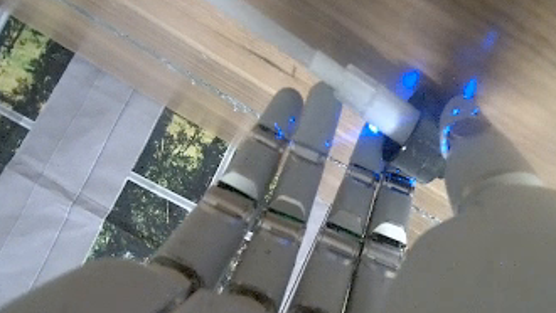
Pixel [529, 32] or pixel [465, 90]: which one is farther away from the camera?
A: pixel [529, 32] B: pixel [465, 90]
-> B
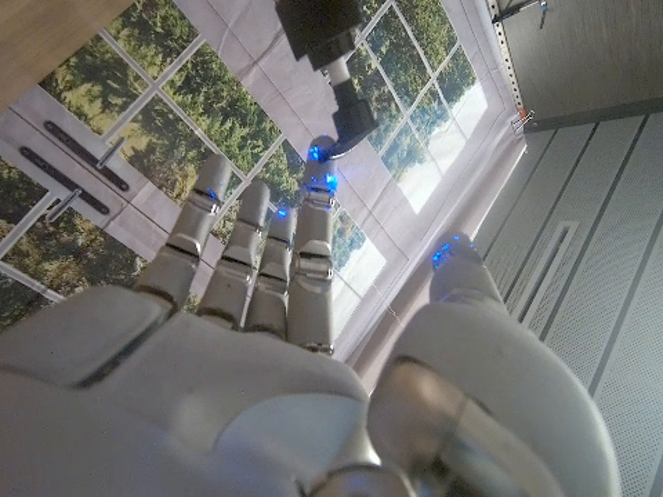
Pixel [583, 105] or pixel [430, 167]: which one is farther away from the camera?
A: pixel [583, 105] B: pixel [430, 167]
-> A
